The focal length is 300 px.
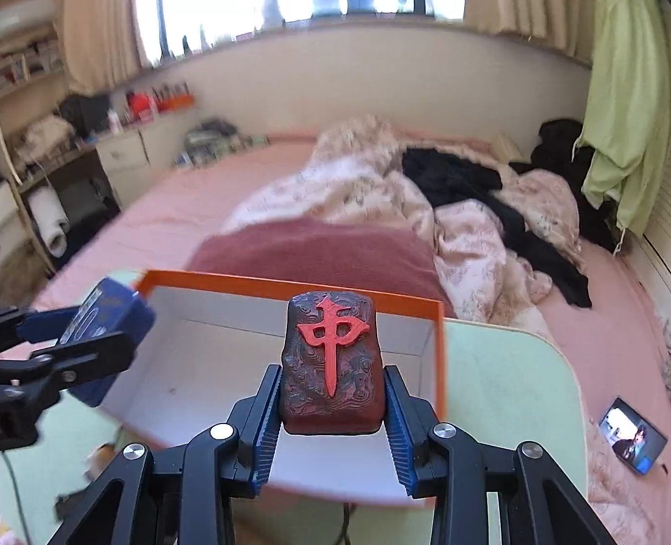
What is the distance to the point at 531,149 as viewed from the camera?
99.8 cm

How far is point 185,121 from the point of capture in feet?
3.92

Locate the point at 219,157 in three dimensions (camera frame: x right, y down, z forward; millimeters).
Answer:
(-524, -534, 1235)

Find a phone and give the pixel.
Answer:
[632,435]

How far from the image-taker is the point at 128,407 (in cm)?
19.3

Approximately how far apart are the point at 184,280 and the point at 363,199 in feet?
1.35

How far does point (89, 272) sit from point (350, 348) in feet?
3.06

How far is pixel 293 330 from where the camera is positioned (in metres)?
0.11

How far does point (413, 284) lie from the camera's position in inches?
12.09

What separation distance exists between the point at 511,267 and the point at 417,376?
0.36 metres

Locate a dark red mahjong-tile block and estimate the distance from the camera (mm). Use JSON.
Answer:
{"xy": [332, 362], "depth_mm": 97}

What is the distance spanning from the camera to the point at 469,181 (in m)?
0.66

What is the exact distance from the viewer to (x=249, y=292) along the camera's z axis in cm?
21.6

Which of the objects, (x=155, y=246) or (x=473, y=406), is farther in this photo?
(x=155, y=246)

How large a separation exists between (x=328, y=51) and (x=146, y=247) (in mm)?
1008

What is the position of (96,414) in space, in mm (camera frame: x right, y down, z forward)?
(-220, 125, 187)

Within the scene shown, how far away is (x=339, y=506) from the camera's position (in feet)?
0.49

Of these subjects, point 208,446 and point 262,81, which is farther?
point 262,81

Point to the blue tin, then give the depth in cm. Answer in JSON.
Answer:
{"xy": [107, 318], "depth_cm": 11.9}

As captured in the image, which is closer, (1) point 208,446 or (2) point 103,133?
(1) point 208,446
